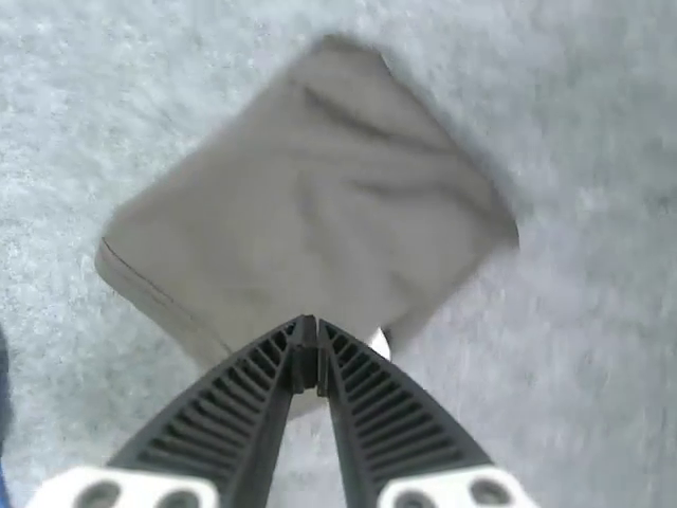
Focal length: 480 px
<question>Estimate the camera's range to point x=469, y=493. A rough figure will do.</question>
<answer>7 cm.</answer>
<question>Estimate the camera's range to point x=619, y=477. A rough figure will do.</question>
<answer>26 cm.</answer>
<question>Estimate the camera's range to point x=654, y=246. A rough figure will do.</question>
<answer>24 cm.</answer>
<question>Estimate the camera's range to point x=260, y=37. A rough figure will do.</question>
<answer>25 cm.</answer>
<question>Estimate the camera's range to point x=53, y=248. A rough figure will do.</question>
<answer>28 cm.</answer>
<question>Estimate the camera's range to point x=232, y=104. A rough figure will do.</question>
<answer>26 cm.</answer>
